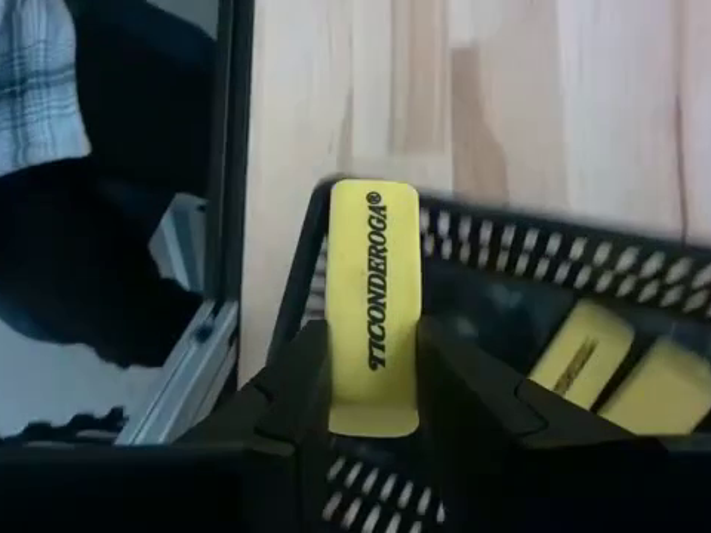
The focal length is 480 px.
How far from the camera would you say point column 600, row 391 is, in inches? Around 7.0 in.
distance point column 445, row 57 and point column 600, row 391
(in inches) approx 5.9 in
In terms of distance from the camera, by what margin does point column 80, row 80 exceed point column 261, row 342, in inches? That's about 1.7 in.
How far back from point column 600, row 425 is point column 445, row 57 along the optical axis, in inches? 5.8 in, approximately.
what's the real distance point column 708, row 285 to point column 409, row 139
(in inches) Approximately 4.8 in.
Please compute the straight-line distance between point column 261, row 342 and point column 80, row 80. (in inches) Around 7.3 in.
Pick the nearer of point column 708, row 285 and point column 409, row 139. The nearer one is point column 708, row 285.
